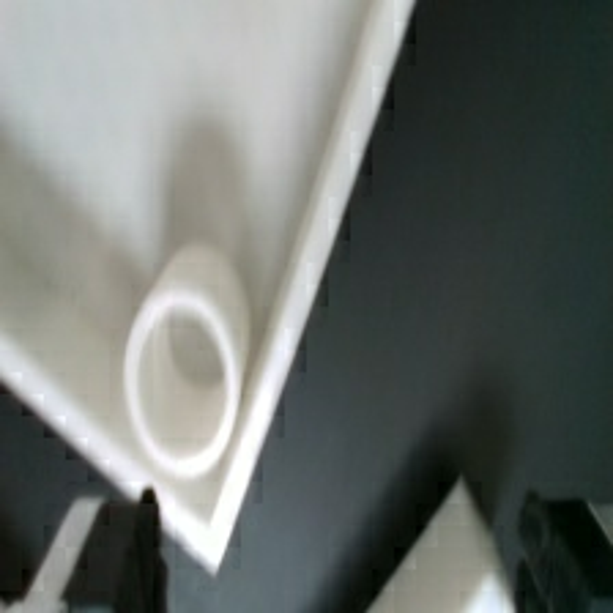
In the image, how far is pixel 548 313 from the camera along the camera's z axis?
0.503ft

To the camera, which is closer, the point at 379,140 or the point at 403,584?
the point at 379,140

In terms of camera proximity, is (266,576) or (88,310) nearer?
(88,310)

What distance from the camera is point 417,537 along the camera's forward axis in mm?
168

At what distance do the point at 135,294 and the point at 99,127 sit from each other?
0.103ft

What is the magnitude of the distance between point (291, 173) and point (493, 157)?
67 mm

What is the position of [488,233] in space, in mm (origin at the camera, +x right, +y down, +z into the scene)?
(60, -13, 148)

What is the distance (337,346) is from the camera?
6.01 inches

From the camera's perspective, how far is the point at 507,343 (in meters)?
0.155

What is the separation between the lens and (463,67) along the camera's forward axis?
138 millimetres

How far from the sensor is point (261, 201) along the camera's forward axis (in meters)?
0.140

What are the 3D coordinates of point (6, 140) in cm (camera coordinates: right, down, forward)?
(-9.5, -2.8, 13.5)

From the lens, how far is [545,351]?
15.6 centimetres

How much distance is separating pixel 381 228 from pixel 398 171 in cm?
1.2

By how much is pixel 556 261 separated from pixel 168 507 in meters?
0.140

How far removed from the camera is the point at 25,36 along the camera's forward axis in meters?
0.130

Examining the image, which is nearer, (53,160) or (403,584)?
(53,160)

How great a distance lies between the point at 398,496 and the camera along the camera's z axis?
0.541ft

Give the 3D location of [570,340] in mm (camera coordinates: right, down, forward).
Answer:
(93, 8, 155)

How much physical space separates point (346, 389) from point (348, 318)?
0.051 ft

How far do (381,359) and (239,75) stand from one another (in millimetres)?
73
